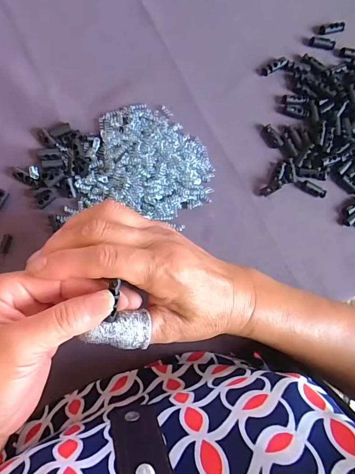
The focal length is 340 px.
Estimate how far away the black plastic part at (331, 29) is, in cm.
34.7
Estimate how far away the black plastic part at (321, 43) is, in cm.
34.6
